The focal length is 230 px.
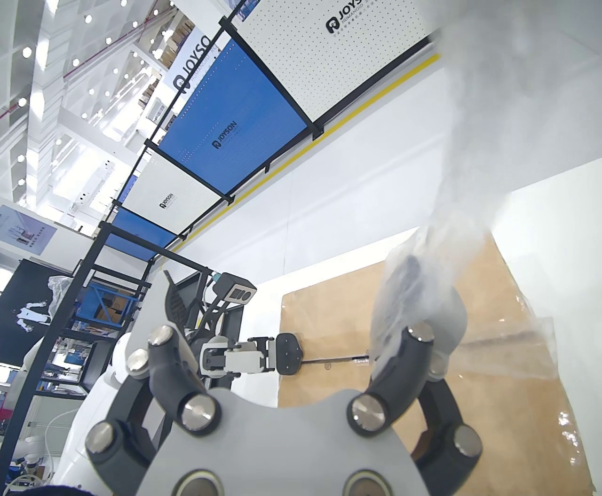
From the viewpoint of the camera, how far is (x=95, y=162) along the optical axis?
4254mm

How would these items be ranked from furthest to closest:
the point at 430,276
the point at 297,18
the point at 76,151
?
the point at 76,151 → the point at 297,18 → the point at 430,276

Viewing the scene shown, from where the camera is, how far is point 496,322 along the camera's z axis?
0.199 meters

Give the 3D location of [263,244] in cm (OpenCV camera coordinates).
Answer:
(-27.1, -4.0, 204.8)

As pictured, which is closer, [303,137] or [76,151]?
[303,137]

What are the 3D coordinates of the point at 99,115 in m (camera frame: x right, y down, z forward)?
(-3.850, -2.710, 4.236)

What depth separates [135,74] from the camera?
172.81 inches

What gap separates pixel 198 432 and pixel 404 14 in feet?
7.901

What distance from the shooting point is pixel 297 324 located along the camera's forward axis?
0.362 m

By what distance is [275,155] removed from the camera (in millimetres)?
2403

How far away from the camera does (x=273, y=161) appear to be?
8.698 ft

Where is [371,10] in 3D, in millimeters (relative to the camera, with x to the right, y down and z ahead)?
(564, -1733, 1464)

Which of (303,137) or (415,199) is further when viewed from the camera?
(303,137)

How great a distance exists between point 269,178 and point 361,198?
1392mm

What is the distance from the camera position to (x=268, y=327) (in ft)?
2.112

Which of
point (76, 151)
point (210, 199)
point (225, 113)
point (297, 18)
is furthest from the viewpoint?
point (76, 151)

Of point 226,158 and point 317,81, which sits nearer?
point 317,81

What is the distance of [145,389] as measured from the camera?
0.251 feet

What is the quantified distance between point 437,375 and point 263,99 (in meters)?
2.355

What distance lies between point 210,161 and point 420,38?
2189mm

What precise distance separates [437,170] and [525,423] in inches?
52.88

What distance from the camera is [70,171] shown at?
13.531 ft

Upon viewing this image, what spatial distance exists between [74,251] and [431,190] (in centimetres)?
418.2
